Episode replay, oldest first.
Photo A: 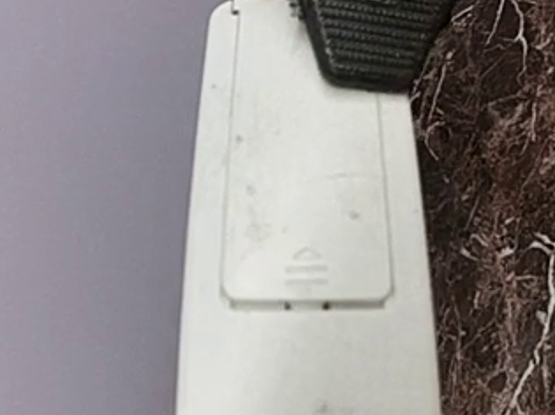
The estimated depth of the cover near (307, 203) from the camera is 3.4 inches.
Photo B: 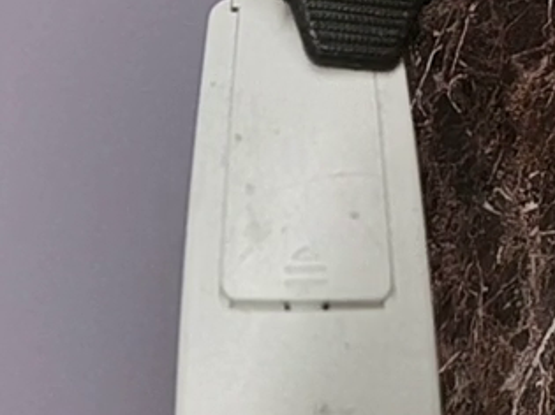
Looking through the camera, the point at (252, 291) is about 3.2 inches away.
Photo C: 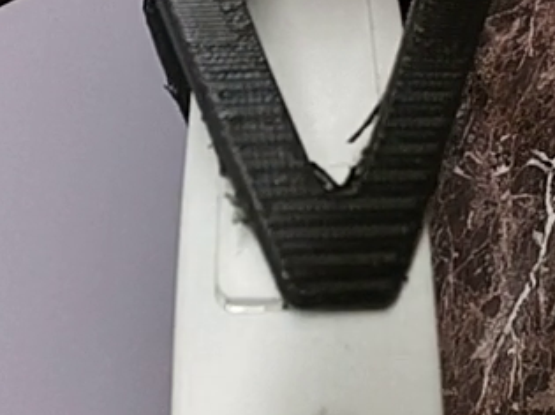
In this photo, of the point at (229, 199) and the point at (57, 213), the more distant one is the point at (57, 213).
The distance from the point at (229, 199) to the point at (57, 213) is 22.1 inches.
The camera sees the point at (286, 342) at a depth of 3.0 inches.
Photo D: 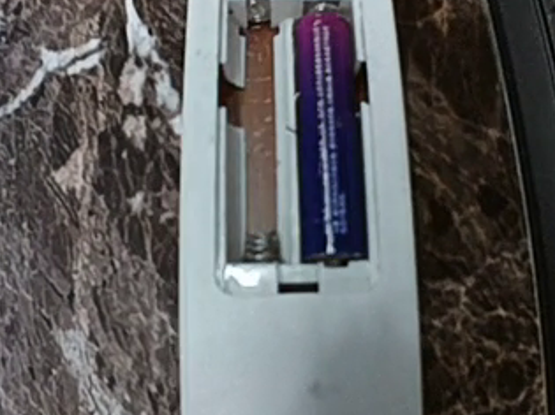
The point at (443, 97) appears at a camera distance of 4.7 inches.
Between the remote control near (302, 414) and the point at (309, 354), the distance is 0.3 inches.
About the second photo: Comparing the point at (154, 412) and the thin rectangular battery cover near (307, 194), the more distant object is the point at (154, 412).
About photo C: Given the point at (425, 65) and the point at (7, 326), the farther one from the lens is the point at (7, 326).
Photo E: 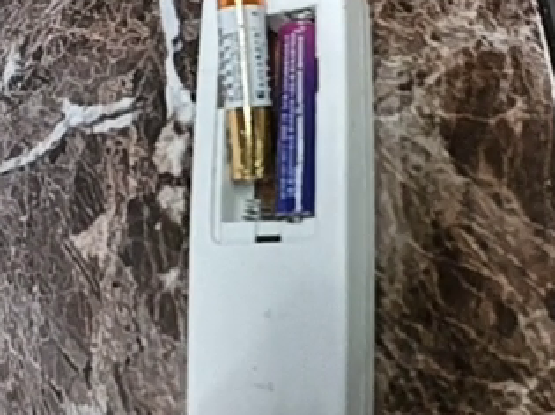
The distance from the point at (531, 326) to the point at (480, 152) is 1.5 inches.
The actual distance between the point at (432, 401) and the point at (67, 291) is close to 4.2 inches.
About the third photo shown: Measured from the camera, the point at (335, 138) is 3.4 inches away.
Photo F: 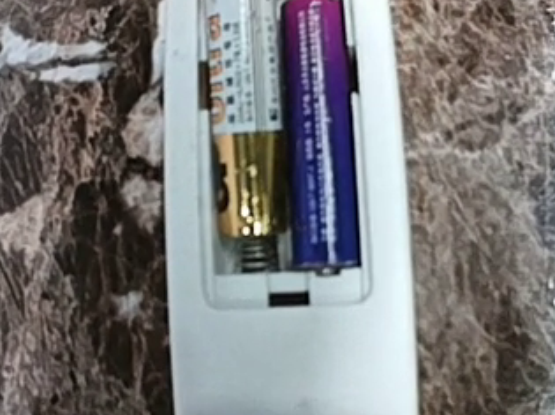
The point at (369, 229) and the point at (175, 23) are 1.7 inches apart.
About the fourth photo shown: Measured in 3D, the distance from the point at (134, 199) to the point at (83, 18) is 2.5 inches.
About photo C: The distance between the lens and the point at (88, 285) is 24.0 inches.
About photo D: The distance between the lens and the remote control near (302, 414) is 3.2 inches.
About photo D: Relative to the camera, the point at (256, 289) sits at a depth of 3.4 inches.
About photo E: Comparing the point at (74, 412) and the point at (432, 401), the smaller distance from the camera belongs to the point at (432, 401).
